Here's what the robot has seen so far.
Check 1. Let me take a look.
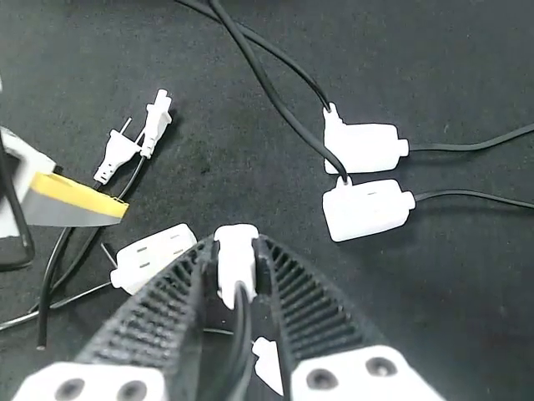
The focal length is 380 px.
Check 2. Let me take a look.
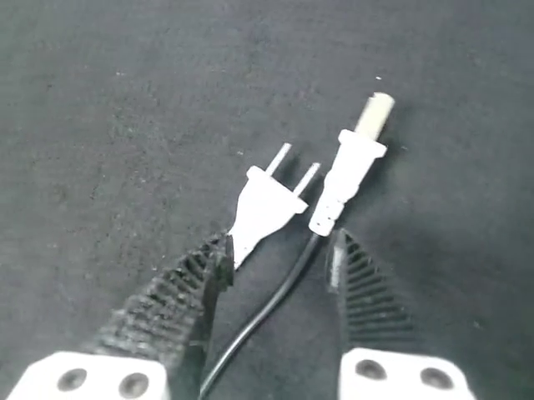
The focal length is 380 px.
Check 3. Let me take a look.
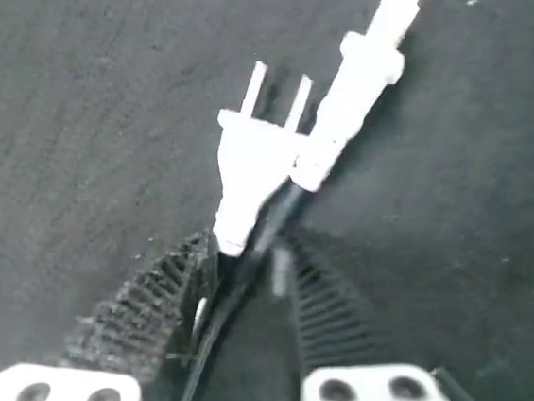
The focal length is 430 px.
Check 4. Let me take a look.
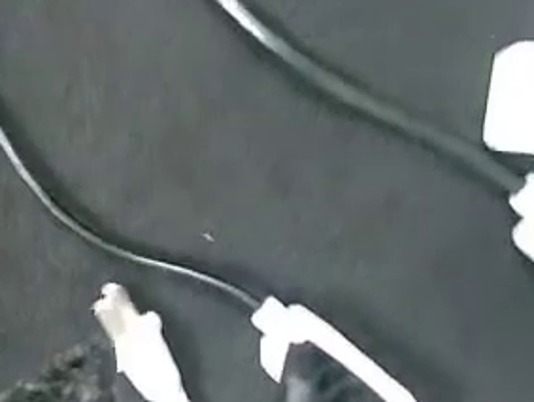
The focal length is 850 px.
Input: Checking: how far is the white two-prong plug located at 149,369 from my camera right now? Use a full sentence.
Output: The range from the camera to the white two-prong plug located at 149,369 is 255 mm.
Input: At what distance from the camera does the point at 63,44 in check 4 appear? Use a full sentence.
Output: The point at 63,44 in check 4 lies at roughly 249 mm from the camera.
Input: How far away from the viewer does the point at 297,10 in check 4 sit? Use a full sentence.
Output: The distance between the lens and the point at 297,10 in check 4 is 253 mm.
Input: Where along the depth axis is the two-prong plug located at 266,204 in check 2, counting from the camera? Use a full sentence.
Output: The depth of the two-prong plug located at 266,204 in check 2 is 138 mm.
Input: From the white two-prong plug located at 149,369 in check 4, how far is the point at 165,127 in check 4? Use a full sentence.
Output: Taking depth into account, the white two-prong plug located at 149,369 in check 4 and the point at 165,127 in check 4 are 73 mm apart.
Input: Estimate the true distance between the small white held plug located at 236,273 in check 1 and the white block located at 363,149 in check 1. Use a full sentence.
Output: The distance of the small white held plug located at 236,273 in check 1 from the white block located at 363,149 in check 1 is about 164 mm.
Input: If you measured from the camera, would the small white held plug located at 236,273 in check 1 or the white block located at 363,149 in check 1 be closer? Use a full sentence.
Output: Of the small white held plug located at 236,273 in check 1 and the white block located at 363,149 in check 1, the lower depth value goes to the small white held plug.
